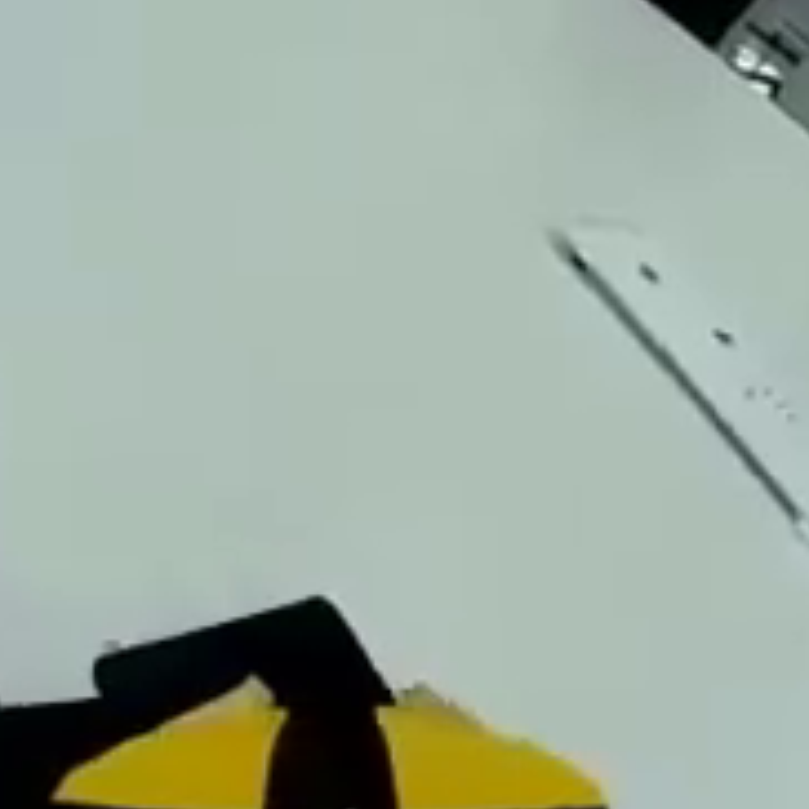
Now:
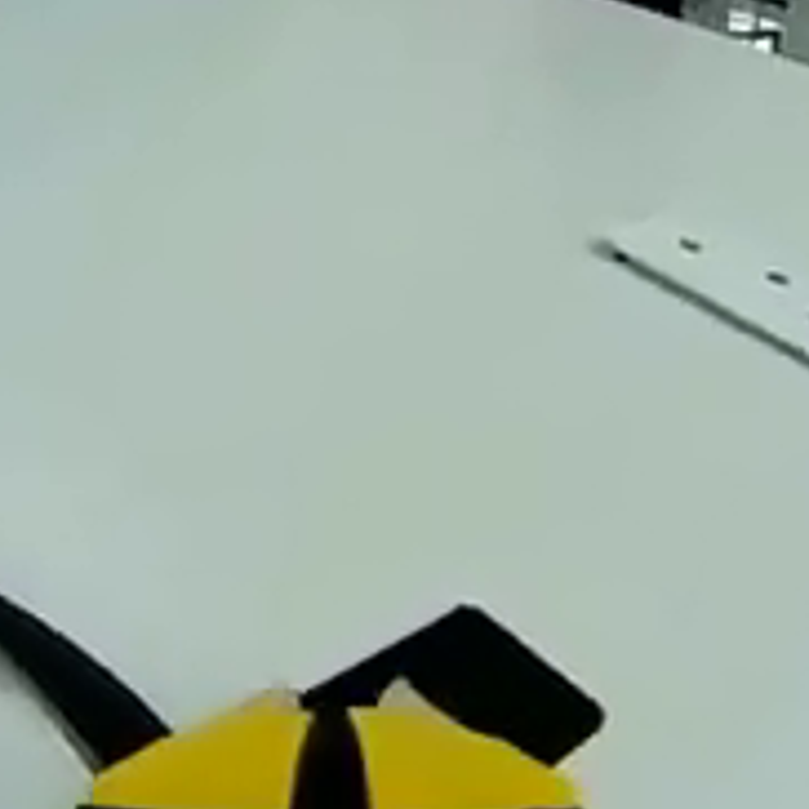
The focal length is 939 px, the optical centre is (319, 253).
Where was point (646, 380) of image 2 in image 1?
[566, 404]
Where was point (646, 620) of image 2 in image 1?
[494, 667]
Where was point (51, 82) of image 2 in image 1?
out of view
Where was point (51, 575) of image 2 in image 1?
out of view
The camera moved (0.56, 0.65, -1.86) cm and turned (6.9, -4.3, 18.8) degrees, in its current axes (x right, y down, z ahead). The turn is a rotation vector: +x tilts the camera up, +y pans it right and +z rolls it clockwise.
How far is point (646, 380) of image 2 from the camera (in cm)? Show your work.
Same point in image 1: (566, 404)
Lens distortion: too large to triangulate
Depth ≈ 24.2 cm
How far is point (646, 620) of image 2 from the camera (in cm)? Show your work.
Same point in image 1: (494, 667)
Lens distortion: too large to triangulate
Depth ≈ 16.1 cm
